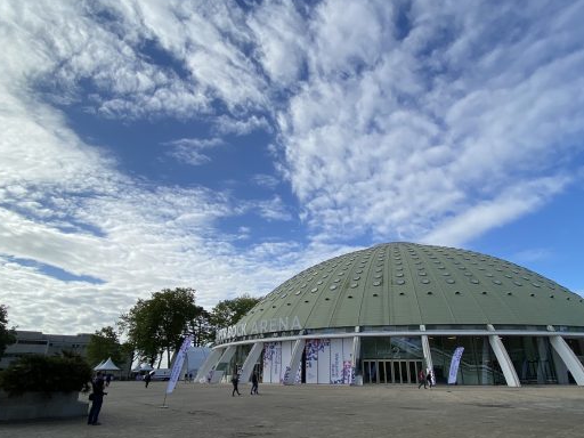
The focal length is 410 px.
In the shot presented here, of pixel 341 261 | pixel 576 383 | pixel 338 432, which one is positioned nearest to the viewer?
pixel 338 432

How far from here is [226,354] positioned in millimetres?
54395

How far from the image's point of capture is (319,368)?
4159cm

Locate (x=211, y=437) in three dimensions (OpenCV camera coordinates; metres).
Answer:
(-2.17, 6.02, 11.14)

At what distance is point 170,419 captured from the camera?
49.8 feet

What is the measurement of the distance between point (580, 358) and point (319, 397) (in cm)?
3360

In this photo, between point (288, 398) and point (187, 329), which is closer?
point (288, 398)

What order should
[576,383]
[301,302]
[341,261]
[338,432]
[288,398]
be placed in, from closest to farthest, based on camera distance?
[338,432] → [288,398] → [576,383] → [301,302] → [341,261]

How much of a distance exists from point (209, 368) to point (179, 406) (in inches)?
1549

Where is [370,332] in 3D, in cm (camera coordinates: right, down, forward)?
(780, 1140, 3990)

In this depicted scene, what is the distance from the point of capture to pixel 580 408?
17.1 metres

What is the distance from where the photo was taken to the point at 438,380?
38.2 metres

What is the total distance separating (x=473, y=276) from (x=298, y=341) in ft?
70.8

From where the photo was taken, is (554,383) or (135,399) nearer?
(135,399)

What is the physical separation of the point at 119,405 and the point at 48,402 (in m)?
6.58

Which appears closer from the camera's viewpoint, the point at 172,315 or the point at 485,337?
the point at 485,337

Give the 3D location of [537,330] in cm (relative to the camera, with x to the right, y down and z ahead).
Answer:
(2425, 1110, 3871)

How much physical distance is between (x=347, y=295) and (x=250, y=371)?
13.8 metres

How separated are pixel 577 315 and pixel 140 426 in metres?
46.0

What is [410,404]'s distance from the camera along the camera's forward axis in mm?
19942

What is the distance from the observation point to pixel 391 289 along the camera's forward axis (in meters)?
44.9

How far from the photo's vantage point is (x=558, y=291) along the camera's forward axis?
48.3m

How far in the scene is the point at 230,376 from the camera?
51940 mm
